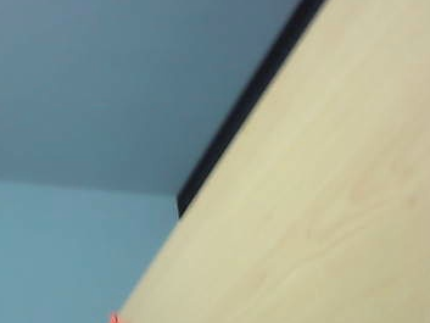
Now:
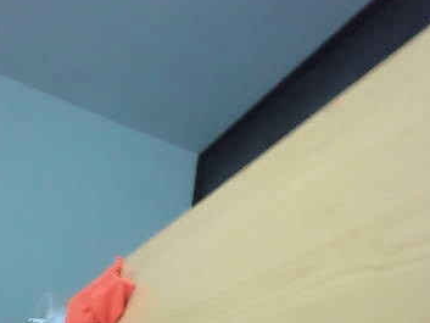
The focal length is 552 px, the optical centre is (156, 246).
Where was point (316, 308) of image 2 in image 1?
[280, 309]
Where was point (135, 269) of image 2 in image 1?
[129, 321]
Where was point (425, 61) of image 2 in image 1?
[306, 63]
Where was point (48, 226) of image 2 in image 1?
[49, 304]
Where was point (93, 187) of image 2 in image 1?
[82, 255]
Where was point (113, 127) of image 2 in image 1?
[88, 194]
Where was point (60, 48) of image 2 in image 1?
[17, 136]
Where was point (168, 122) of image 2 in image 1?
[138, 175]
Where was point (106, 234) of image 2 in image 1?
[107, 296]
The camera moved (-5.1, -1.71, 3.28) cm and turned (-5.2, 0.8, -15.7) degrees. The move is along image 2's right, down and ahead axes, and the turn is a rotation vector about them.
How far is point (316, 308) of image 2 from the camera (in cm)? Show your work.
In image 1: (280, 309)
Lens distortion: small
Corrected for the turn = (280, 309) rotated by (5.2, -0.8, 15.7) degrees = (256, 289)
Shift in x = 256 - 316 = -60 px
Pixels from centre = 256 - 156 = 100 px
Depth = (focal length * move right - pixels from centre * move ahead) / shift = (552 * (-5.1) - 100 * 3.28) / (-60) = (-2815.2 - 328) / (-60) = -3143.2 / (-60) = 52.4 cm
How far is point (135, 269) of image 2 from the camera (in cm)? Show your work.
In image 1: (129, 321)
Lens distortion: small
Corrected for the turn = (129, 321) rotated by (5.2, -0.8, 15.7) degrees = (109, 260)
Shift in x = 109 - 135 = -26 px
Pixels from centre = 109 - 156 = -47 px
Depth = (focal length * move right - pixels from centre * move ahead) / shift = (552 * (-5.1) - (-47) * 3.28) / (-26) = (-2815.2 - (-154.16)) / (-26) = -2661.04 / (-26) = 102.3 cm
